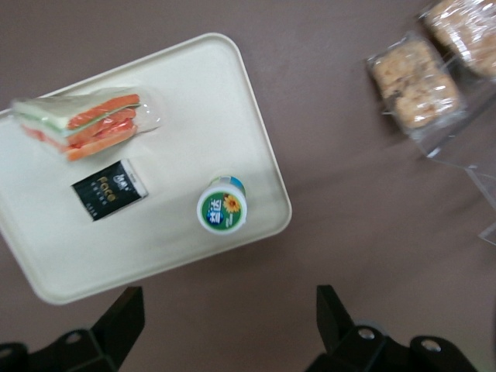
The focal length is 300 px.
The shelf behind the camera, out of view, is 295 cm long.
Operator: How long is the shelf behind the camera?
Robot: 295 cm
Operator: Before grasping the spot at pixel column 93, row 256, does the gripper need to go left?
Robot: yes
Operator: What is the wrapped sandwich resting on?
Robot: A white tray
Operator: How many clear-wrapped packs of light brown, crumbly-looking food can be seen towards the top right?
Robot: There are two of them.
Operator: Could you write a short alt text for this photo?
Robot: A wrapped sandwich, a small dark packet and a small white tub sit on a pale tray, seen from above with black gripper fingers at the bottom edge.
